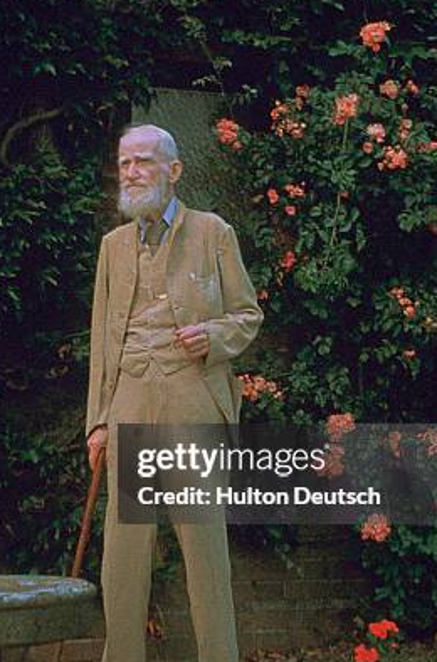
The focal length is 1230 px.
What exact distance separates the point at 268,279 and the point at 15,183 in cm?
128

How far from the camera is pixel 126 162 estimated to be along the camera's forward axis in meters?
4.61

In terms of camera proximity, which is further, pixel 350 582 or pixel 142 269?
pixel 350 582

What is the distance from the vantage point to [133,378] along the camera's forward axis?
464 cm

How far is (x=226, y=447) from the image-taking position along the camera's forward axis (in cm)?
472

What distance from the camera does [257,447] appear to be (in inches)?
232

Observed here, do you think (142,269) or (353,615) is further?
(353,615)

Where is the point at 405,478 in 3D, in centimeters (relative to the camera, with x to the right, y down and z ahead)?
(89, 70, 591)

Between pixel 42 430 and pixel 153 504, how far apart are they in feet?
3.96

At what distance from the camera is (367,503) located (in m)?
5.89

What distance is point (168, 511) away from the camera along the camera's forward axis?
186 inches

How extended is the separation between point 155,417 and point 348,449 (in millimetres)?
1589

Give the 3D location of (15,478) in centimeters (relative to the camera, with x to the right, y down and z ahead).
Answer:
(-91, 66, 557)

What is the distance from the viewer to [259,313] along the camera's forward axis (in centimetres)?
478

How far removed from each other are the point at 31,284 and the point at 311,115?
1.59 meters

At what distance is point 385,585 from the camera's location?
233 inches

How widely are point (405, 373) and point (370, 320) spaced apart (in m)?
0.33

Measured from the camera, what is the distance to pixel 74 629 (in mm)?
3862

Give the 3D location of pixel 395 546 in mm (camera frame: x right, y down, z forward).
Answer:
(824, 1004, 5772)

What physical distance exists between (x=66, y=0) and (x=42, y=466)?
215 centimetres

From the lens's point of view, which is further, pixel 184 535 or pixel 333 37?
pixel 333 37
